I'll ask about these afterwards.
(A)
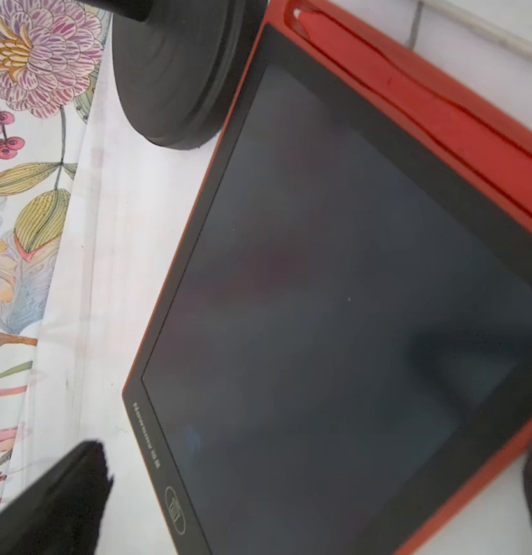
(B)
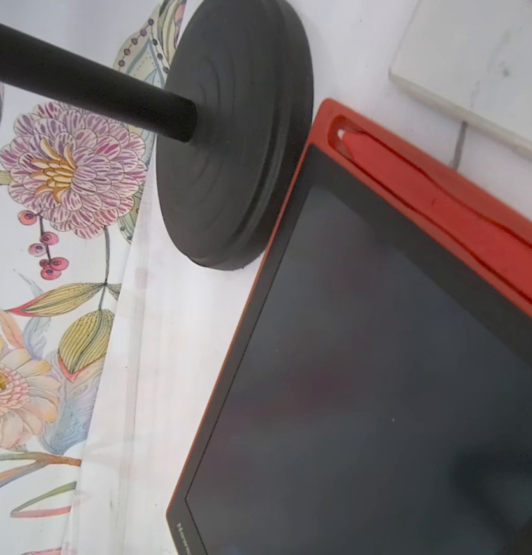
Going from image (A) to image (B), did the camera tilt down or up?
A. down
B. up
B.
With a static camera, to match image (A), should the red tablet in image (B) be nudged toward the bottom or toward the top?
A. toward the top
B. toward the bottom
A.
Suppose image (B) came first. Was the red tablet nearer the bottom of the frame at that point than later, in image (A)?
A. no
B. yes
B.
